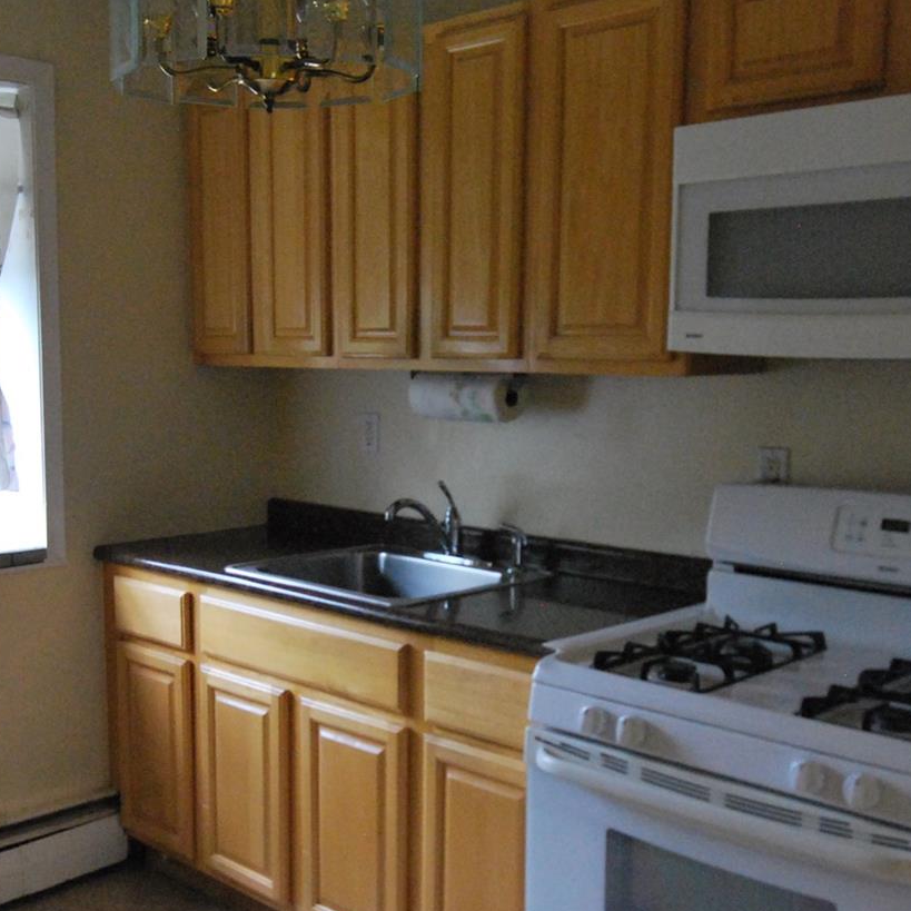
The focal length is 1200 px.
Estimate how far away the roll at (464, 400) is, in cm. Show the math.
Edges: (408, 394), (519, 400)
Real size ≈ 27.4 cm
Size in pixels = √((519 − 408)² + (400 − 394)²) = 111 px
Depth = focal length × real size ÷ size in pixels = 1200 × 27.4 ÷ 111 = 296.2 cm
